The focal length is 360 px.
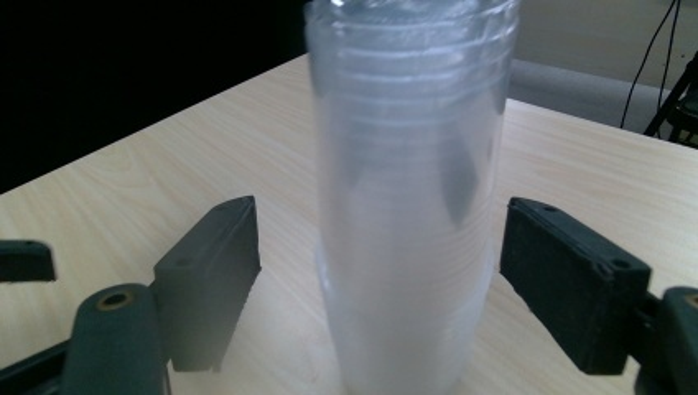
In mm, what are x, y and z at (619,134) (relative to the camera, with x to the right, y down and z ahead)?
(266, -62, 349)

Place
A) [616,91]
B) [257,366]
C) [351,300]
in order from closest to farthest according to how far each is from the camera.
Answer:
[351,300] → [257,366] → [616,91]

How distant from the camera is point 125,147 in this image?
408mm

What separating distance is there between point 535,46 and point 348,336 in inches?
64.04

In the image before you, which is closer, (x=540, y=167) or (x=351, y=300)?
(x=351, y=300)

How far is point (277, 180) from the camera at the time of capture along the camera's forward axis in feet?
1.11

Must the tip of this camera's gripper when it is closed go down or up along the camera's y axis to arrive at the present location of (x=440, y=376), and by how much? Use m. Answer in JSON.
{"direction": "down", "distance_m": 0.077}

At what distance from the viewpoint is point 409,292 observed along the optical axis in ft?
0.39

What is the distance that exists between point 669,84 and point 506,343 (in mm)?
1471

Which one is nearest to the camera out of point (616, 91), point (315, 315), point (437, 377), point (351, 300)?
point (351, 300)

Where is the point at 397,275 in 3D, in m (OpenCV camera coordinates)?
(0.016, 0.026, 0.117)

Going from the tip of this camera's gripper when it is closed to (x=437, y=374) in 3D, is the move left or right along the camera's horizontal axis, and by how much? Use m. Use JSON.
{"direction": "right", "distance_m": 0.031}

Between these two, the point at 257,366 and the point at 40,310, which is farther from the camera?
the point at 40,310

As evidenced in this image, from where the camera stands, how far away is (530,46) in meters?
1.44

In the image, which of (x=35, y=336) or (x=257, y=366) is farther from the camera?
(x=35, y=336)

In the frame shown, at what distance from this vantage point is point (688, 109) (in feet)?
2.61

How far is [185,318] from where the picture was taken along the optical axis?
6.8 cm

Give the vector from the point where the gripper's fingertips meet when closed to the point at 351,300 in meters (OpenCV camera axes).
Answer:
(-0.008, 0.032, 0.021)

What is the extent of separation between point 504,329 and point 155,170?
1.141ft

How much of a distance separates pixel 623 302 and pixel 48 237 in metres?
0.39

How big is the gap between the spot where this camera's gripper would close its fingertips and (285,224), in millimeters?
193

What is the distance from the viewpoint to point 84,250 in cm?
29.1

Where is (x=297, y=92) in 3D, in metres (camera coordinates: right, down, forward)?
(-0.068, -0.137, 0.472)

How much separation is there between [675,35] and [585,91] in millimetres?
305

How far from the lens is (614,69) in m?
1.29

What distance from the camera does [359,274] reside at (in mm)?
123

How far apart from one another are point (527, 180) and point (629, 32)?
1319 millimetres
